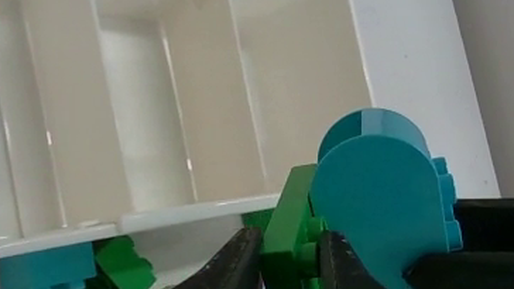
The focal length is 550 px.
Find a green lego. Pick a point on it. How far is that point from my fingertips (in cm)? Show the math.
Where the fingertips would meet: pixel (298, 241), depth: about 14.9 cm
Green lego: pixel (124, 278), depth: about 27.0 cm
Forward = object depth - fingertip depth = 27.0 - 14.9 = 12.1 cm
Right of the fingertips: about -9.0 cm
Down from the fingertips: about 3.2 cm
Total distance = sqrt(forward^2 + right^2 + down^2) = sqrt(12.1^2 + (-9.0)^2 + 3.2^2) = 15.4 cm
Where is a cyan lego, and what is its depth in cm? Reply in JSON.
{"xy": [37, 275], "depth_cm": 23.9}
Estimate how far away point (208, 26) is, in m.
0.32
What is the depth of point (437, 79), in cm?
66.7
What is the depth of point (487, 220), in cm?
20.0
